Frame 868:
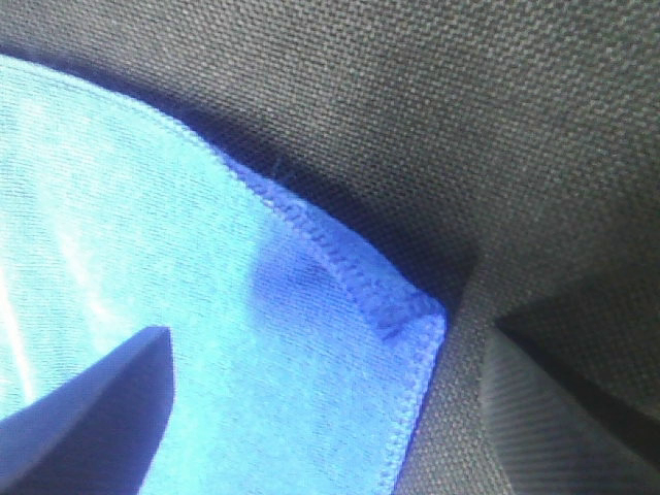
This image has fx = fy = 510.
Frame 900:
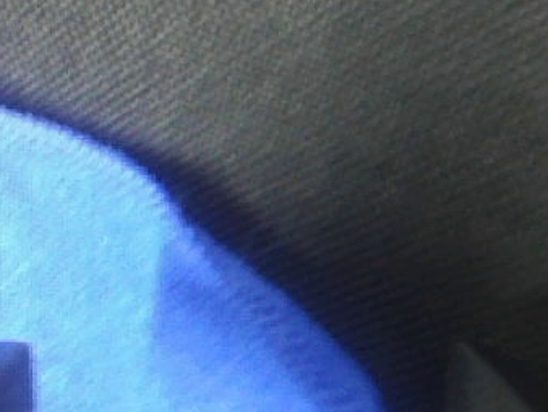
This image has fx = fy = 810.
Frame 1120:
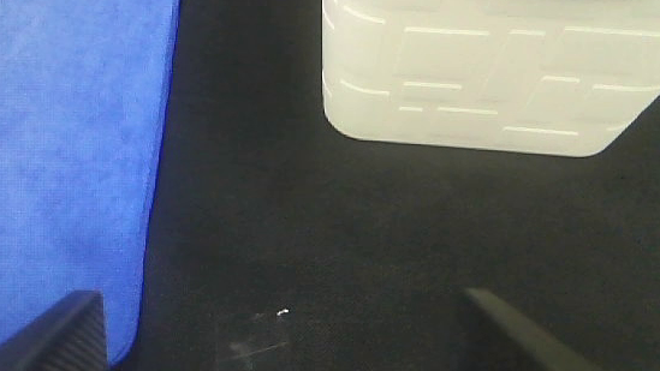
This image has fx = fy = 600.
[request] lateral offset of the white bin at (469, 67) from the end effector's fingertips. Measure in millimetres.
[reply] My estimate is 124 millimeters to the right.
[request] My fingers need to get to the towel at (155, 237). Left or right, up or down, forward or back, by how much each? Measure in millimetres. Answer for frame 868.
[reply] 46 millimeters to the left, 20 millimeters up and 29 millimeters forward to reach the towel at (155, 237).
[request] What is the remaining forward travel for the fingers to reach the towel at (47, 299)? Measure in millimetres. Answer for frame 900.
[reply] Something like 27 millimeters.
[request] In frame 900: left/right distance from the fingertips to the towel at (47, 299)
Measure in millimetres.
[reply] Maybe 34 millimeters to the left.
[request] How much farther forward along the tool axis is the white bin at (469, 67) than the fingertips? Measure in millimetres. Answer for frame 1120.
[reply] 268 millimeters more.
